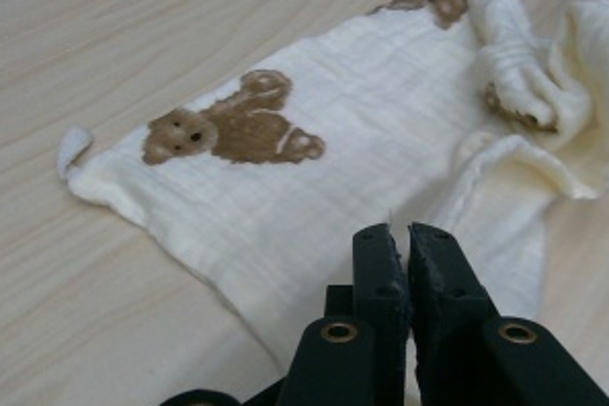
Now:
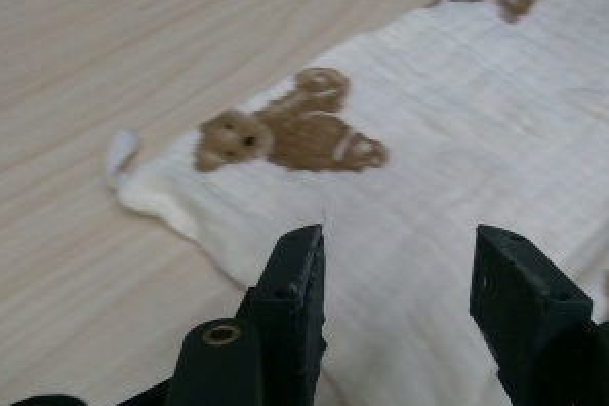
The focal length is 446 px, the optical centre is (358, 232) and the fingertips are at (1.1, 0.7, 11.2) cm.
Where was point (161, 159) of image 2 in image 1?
[111, 153]
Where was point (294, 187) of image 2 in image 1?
[236, 177]
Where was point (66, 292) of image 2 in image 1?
[19, 274]
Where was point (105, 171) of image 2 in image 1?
[58, 165]
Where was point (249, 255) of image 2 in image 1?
[191, 238]
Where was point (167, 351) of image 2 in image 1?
[112, 326]
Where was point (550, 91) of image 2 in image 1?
[474, 89]
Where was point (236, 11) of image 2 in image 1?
[188, 18]
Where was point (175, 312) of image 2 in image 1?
[122, 291]
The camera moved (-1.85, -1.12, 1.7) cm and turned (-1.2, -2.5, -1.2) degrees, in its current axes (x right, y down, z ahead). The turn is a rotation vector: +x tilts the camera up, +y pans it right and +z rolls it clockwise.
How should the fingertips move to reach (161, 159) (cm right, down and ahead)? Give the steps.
In image 1: (111, 153)
Lens distortion: small, but the shift is too small to rely on once the turn is undone
Estimated depth ≈ 18.1 cm
Right of the camera = (x - centre x) * depth / focal length = (161 - 358) * 18.1 / 446 = -8.0 cm
Down from the camera = (y - centre y) * depth / focal length = (159 - 232) * 18.1 / 446 = -3.0 cm
Offset = (right, down, depth) - fingertips = (-8.0, -3.0, 18.1) - (1.1, 0.7, 11.2) = (-9.1, -3.7, 6.9) cm
If I closed now, would that point be between the fingertips? no
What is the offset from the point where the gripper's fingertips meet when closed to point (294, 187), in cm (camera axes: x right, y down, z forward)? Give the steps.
In image 1: (236, 177)
Lens distortion: small
Corrected for the turn = (236, 177) rotated by (1.2, 2.5, 1.2) degrees = (258, 166)
Parallax in x = 258 - 294 = -36 px
Pixels from centre = 258 - 358 = -100 px
Depth = (focal length * move right - pixels from centre * move ahead) / parallax = (446 * (-1.85) - (-100) * 1.7) / (-36) = (-825.1 - (-170)) / (-36) = -655.1 / (-36) = 18.2 cm
Right of the camera = (x - centre x) * depth / focal length = (294 - 358) * 18.2 / 446 = -2.6 cm
Down from the camera = (y - centre y) * depth / focal length = (187 - 232) * 18.2 / 446 = -1.8 cm
Offset = (right, down, depth) - fingertips = (-2.6, -1.8, 18.2) - (1.1, 0.7, 11.2) = (-3.7, -2.5, 7.0) cm
If I closed now, would that point be between the fingertips? no
